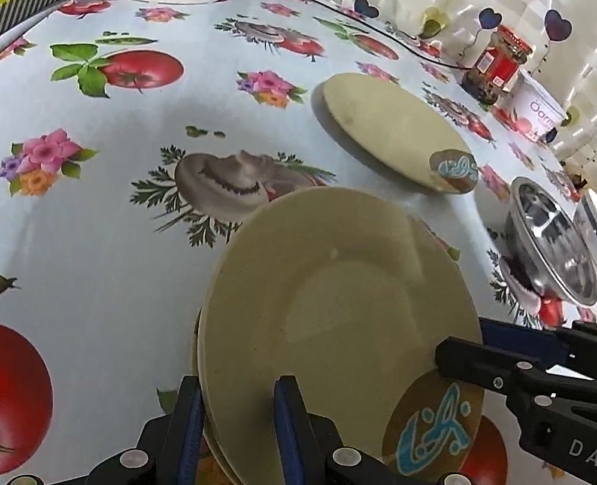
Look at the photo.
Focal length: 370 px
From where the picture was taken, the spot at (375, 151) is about 26 centimeters away.
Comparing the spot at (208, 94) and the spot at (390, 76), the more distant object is the spot at (390, 76).
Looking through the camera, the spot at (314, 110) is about 28 centimeters away.
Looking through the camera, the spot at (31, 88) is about 20 centimeters away.
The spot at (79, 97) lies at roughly 21 centimeters from the camera.
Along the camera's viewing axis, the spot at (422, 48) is 57 centimeters out.
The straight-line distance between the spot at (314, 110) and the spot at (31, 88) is 22 centimeters.
